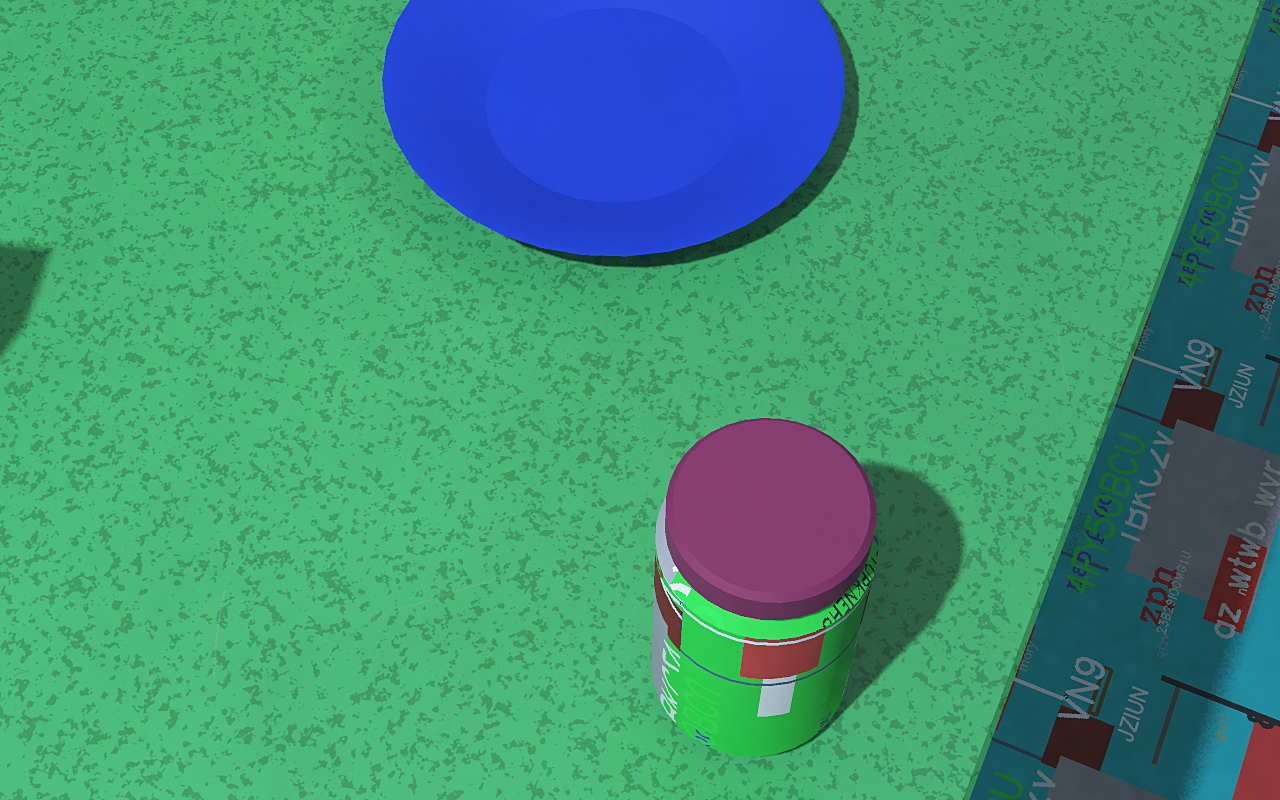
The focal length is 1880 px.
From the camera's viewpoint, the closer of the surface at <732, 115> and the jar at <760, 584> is the jar at <760, 584>.
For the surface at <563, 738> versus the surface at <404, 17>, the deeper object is the surface at <404, 17>.
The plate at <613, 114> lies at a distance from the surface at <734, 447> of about 24.9 centimeters.
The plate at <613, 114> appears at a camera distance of 75.0 centimeters.
